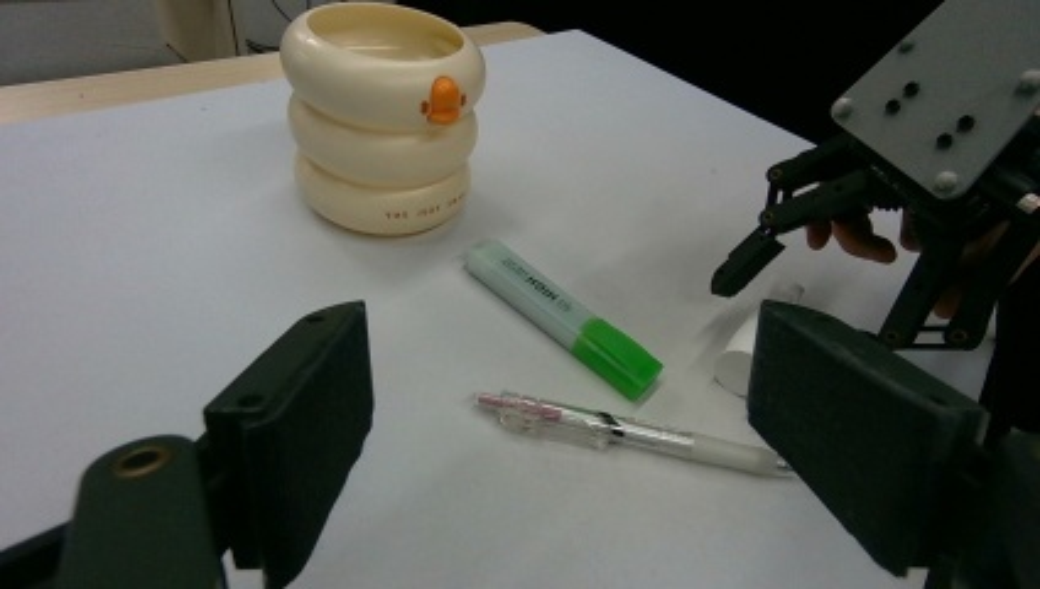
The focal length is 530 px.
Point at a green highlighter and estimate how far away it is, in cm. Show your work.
Pixel: (597, 342)
Endpoints: (476, 246), (649, 383)
Size in pixels = sqrt((649 - 476)^2 + (383 - 246)^2) = 221 px
True size ≈ 11.6 cm
Distance from the camera = focal length * true size / size in pixels = 530 * 11.6 / 221 = 27.8 cm
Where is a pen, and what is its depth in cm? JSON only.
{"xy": [533, 415], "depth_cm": 23.0}
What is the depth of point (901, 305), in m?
0.23
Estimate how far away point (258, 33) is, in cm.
199.1
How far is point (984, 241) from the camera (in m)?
0.22
